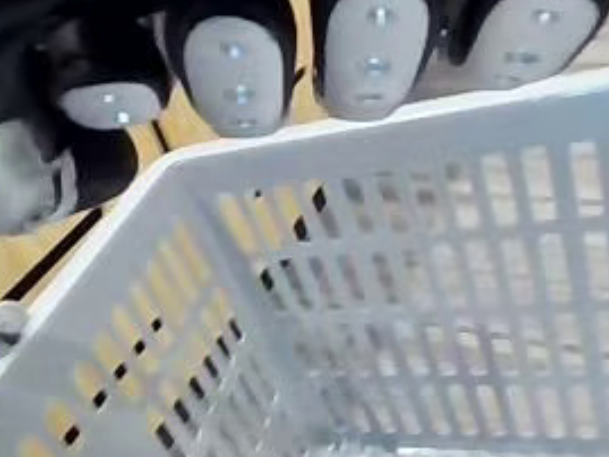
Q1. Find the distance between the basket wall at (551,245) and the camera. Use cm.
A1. 29.2 centimeters.

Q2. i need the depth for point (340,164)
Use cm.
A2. 29.7 centimeters.

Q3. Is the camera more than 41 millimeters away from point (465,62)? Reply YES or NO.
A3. YES.

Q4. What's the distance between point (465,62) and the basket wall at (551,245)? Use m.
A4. 0.216 meters.

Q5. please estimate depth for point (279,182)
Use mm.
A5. 314 millimeters.

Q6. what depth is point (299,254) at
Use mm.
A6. 336 millimeters.

